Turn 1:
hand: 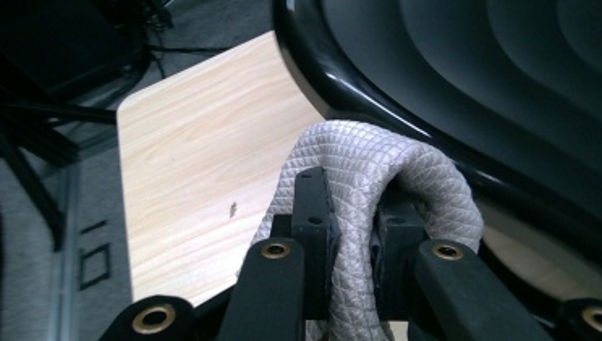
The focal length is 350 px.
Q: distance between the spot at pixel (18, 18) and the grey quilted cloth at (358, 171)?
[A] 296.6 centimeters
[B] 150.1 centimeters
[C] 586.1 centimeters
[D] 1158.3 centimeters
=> B
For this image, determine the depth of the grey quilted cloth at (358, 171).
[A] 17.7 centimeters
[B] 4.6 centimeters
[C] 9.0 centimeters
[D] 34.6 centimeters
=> C
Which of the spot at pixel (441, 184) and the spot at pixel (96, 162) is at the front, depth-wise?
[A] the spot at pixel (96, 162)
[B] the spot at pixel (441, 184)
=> B
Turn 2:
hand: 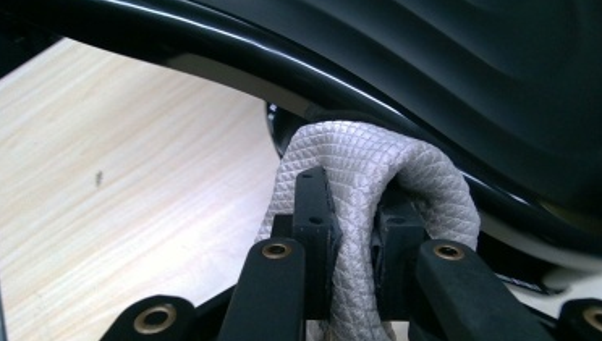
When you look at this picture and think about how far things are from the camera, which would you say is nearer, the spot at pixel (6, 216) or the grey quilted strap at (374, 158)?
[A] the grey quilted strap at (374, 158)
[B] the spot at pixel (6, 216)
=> A
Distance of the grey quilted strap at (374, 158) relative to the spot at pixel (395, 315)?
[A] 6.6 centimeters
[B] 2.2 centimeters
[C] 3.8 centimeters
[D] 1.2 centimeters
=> C
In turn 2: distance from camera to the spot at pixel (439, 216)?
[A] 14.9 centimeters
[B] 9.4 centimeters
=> B
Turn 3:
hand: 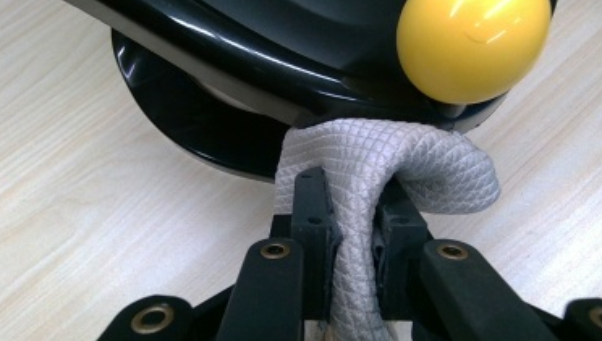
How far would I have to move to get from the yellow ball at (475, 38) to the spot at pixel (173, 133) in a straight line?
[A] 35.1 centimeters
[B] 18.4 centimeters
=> B
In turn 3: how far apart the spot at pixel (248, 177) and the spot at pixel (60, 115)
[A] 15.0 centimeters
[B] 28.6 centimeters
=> A
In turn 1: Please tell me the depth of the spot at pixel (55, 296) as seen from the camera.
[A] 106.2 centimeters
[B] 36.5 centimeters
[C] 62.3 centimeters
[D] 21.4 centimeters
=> A
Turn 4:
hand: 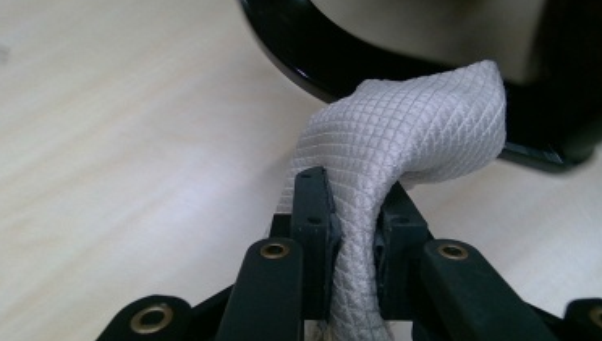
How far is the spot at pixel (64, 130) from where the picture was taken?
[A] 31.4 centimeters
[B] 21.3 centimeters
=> B
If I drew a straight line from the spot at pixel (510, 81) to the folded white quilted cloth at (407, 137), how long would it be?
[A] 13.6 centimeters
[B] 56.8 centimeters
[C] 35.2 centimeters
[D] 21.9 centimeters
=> A
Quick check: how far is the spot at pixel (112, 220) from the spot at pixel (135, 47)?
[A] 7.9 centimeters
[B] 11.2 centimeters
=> B
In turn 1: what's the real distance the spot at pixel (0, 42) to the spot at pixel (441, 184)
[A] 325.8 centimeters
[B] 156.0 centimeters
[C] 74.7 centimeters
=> B
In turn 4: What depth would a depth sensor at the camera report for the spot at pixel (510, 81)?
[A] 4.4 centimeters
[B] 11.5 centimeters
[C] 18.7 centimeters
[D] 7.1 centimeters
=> C
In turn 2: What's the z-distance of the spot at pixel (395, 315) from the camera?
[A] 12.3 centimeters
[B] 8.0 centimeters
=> B
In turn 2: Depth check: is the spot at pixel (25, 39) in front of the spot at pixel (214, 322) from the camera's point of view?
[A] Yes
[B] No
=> B
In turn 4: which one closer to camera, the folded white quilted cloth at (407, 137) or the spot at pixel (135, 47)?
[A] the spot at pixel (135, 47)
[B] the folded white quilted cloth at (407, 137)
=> B
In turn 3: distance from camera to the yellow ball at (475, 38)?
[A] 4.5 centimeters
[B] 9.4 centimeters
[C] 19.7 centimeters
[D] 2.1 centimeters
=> B
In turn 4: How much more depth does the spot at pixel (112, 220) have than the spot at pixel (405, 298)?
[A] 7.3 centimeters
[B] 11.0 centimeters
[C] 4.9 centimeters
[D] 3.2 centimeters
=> B
